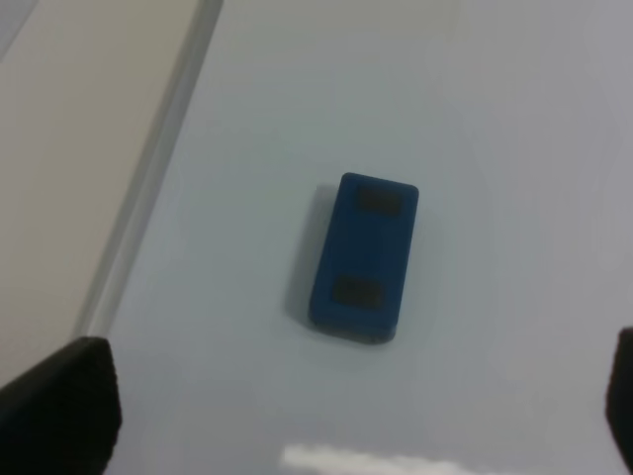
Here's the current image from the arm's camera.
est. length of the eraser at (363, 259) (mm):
111
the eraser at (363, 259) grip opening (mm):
55
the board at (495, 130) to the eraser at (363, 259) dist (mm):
165
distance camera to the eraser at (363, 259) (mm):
387
